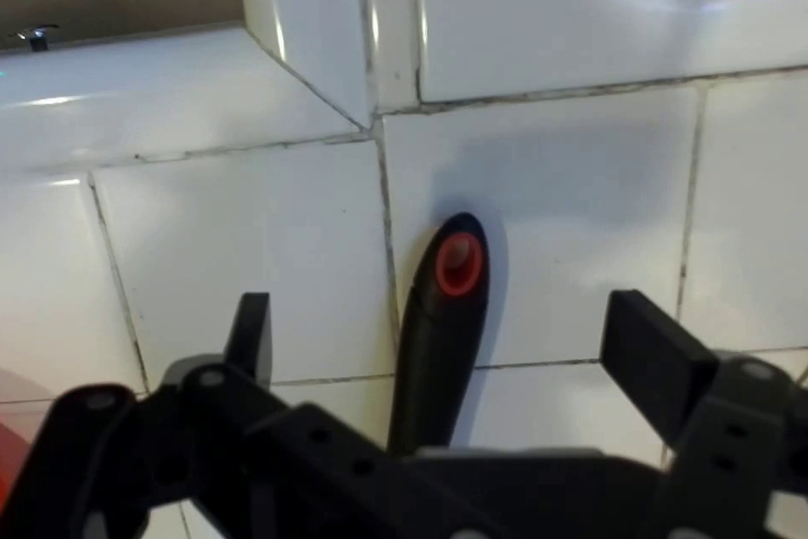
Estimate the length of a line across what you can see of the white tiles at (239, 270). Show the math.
True span ≈ 10.8 cm
Endpoints: (123, 282), (386, 257)
Apparent span = sqrt((386 - 123)^2 + (282 - 257)^2) = 264 px
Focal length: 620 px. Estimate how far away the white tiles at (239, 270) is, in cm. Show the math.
Depth = focal length * true span / apparent span = 620 * 10.8 / 264 = 25.4 cm
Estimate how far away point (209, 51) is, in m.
0.218
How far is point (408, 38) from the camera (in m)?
0.210
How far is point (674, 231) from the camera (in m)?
0.235
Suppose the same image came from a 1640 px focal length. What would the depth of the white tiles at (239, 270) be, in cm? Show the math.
Depth = focal length * true span / apparent span = 1640 * 10.8 / 264 = 67.1 cm
